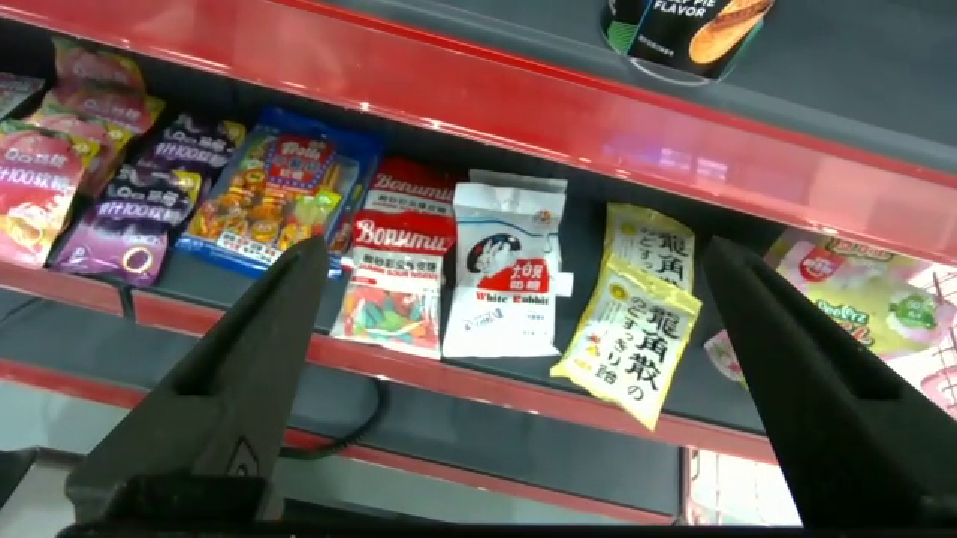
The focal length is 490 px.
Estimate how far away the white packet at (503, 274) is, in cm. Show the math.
Real size ~ 21.7 cm
Edges: (500, 357), (507, 186)
Size in pixels = sqrt((507 - 500)**2 + (357 - 186)**2) = 171 px
Distance from the camera = focal length * real size / size in pixels = 490 * 21.7 / 171 = 62.2 cm
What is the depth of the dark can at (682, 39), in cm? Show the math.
Real size ~ 5.9 cm
Edges: (607, 39), (749, 39)
Size in pixels = 749 - 607 = 142 px
Distance from the camera = focal length * real size / size in pixels = 490 * 5.9 / 142 = 20.4 cm
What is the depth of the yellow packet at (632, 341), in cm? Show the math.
Real size ~ 12.7 cm
Edges: (582, 318), (676, 363)
Size in pixels = sqrt((676 - 582)**2 + (363 - 318)**2) = 104 px
Distance from the camera = focal length * real size / size in pixels = 490 * 12.7 / 104 = 59.8 cm
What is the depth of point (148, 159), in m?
0.628
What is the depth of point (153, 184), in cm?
60.8
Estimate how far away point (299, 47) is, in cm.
25.9
